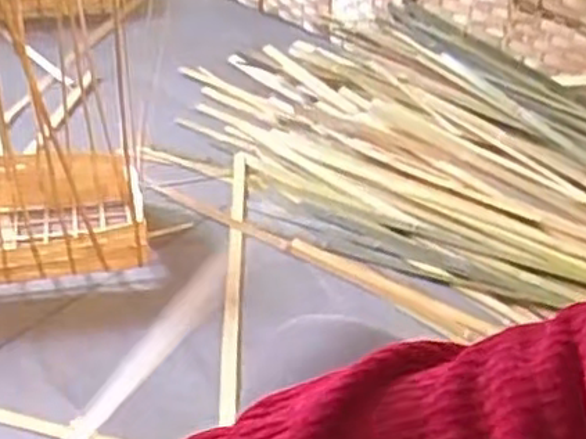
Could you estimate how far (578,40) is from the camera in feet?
4.55

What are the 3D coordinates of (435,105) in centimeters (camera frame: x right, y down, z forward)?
(23.5, -18.8, 142.2)

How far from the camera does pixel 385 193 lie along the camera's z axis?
1.32 meters

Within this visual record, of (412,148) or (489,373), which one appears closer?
(489,373)

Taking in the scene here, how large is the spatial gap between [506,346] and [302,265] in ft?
2.80

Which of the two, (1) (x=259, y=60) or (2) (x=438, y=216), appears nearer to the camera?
(2) (x=438, y=216)

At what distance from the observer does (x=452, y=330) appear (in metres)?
1.13

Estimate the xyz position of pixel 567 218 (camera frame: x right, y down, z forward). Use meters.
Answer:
(0.393, -0.002, 1.243)

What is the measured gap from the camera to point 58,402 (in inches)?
38.49

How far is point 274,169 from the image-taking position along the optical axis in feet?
4.45

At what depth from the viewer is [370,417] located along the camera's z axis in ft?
1.06

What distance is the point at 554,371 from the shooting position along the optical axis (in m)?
0.32

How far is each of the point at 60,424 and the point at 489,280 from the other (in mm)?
599

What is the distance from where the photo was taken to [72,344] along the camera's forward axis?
1.05 metres

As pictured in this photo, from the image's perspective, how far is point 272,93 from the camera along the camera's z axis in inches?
59.33

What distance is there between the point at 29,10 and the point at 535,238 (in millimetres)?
1060

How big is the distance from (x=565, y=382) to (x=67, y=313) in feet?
2.90

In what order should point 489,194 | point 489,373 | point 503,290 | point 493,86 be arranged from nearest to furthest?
point 489,373 < point 503,290 < point 489,194 < point 493,86

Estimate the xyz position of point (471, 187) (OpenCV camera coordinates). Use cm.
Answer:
(27.2, -4.8, 131.4)

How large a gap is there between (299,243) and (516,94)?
1.573 ft

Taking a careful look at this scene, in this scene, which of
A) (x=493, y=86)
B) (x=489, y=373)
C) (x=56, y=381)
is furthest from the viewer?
(x=493, y=86)

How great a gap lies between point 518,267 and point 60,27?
1.05m

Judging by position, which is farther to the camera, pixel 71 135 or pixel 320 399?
pixel 71 135
